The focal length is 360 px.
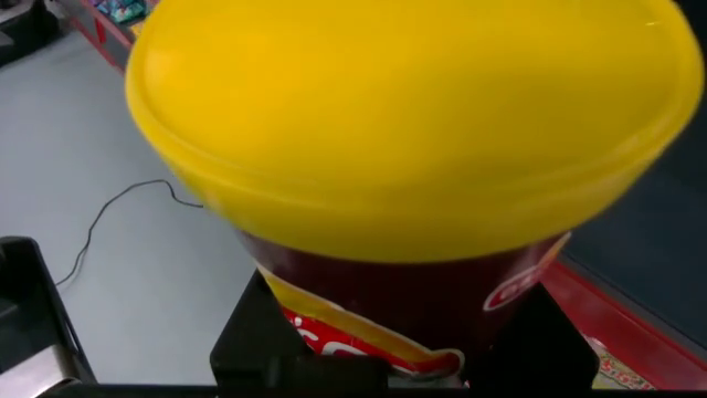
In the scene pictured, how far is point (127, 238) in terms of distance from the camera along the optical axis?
4.567 feet

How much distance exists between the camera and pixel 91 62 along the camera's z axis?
2019 mm

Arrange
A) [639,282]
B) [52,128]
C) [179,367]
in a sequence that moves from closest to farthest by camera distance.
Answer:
1. [639,282]
2. [179,367]
3. [52,128]

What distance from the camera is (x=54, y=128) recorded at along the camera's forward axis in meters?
1.740

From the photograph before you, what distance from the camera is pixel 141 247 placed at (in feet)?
4.472

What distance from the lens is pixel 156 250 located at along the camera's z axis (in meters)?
1.350

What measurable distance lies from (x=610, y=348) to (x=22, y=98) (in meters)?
2.606

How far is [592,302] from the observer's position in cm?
25.7

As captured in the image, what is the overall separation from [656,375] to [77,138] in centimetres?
211.1

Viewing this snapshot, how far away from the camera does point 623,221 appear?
0.922 ft

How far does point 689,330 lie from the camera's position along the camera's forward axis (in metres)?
0.229

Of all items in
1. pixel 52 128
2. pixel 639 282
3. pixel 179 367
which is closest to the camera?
pixel 639 282

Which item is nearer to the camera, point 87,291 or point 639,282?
point 639,282

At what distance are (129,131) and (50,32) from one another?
1011 mm

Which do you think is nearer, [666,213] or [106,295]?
[666,213]

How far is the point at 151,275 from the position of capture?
4.246ft

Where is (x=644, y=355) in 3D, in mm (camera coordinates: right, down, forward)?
(196, 104, 242)

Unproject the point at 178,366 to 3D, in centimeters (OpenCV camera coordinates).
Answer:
(-53.3, 51.2, 111.1)

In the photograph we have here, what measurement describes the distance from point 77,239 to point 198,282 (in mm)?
547

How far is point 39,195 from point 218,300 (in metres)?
0.985

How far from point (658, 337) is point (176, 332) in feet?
4.128

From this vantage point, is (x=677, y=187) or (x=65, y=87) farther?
(x=65, y=87)

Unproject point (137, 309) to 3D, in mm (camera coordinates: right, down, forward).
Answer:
(-729, 372, 1230)
